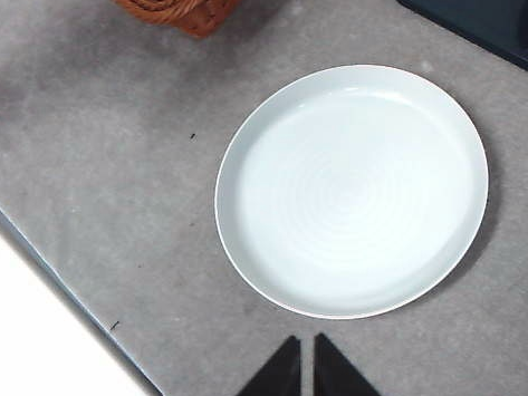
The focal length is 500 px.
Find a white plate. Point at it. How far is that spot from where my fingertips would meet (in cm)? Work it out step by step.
Where the fingertips would meet: pixel (308, 351), depth ≈ 12.3 cm
White plate: pixel (352, 198), depth ≈ 35.1 cm
Forward = object depth - fingertip depth = 35.1 - 12.3 = 22.8 cm
Right of the fingertips ≈ 3.2 cm
Down from the fingertips ≈ -5.3 cm
Straight-line distance = sqrt(forward^2 + right^2 + down^2) = sqrt(22.8^2 + 3.2^2 + (-5.3)^2) = 23.6 cm
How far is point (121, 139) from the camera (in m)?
0.426
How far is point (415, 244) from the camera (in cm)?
32.9
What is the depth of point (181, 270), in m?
0.371
